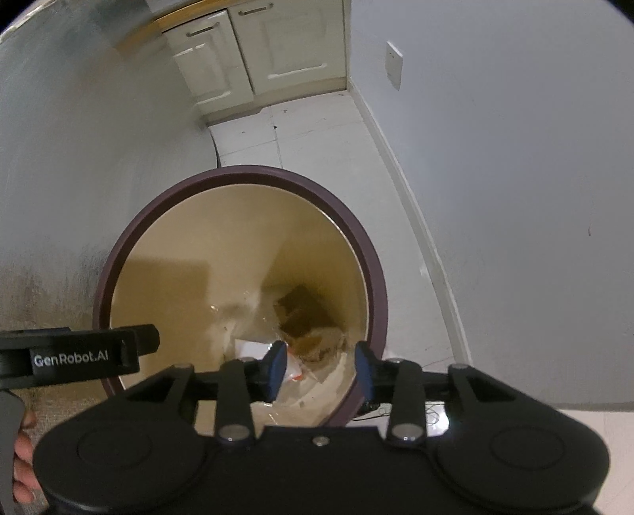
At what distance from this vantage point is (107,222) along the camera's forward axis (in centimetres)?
33.6

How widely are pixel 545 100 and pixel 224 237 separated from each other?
1.313 feet

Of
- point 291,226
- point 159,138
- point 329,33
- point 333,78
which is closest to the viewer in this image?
point 291,226

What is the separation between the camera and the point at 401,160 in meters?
0.732

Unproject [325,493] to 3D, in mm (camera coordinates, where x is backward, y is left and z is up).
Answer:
(-39, 0, -37)

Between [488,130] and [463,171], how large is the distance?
0.118 m

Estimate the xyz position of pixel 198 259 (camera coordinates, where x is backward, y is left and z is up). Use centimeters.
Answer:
(-31.9, 14.3, 1.7)

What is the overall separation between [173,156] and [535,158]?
69.6 cm

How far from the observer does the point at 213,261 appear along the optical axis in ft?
1.113

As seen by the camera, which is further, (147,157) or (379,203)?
(379,203)

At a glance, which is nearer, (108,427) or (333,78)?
(108,427)

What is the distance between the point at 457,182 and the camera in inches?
19.32

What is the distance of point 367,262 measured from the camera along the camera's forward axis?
204 millimetres

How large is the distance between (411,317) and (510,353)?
30.0 centimetres

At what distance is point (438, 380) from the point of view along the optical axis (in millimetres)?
85

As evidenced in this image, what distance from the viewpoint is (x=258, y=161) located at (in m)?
0.895

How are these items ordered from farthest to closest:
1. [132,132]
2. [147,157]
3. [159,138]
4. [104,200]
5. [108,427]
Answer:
[159,138]
[147,157]
[132,132]
[104,200]
[108,427]

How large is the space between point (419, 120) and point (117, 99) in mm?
612

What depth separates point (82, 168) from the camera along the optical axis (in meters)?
0.284

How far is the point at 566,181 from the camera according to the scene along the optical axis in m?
0.231

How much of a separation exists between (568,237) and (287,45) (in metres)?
0.953

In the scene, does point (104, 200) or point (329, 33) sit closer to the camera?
point (104, 200)

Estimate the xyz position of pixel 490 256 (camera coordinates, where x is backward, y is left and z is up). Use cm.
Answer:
(-44.4, -28.4, 3.1)
